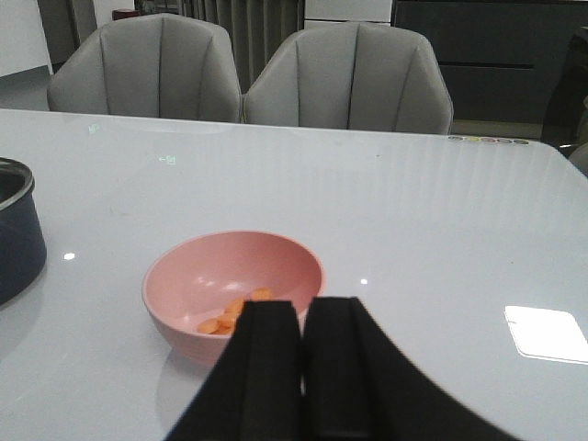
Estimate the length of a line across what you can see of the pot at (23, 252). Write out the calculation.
Physical size ≈ 12.1 cm
Edges: (23, 164), (23, 288)
Size in the image = 288 - 164 = 124 px
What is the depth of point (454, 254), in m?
0.482
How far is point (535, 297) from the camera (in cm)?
42.1
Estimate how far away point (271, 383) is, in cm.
8.3
